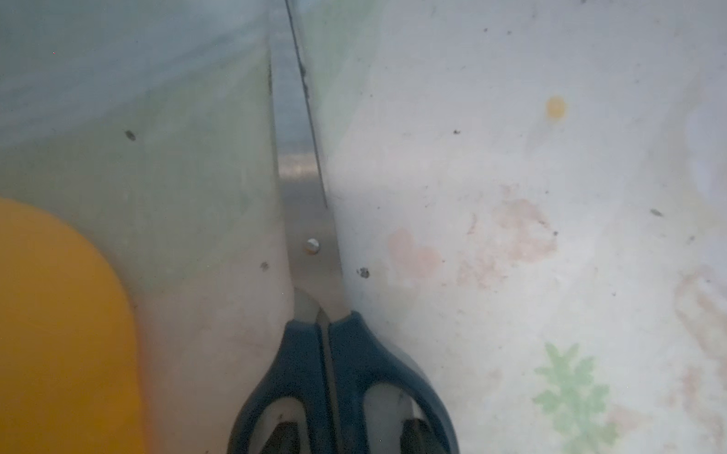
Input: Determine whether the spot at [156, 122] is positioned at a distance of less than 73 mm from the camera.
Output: No
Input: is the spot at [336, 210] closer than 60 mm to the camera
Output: No
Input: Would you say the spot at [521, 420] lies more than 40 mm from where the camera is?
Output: Yes
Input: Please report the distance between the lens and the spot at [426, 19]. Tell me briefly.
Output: Maybe 95 mm.
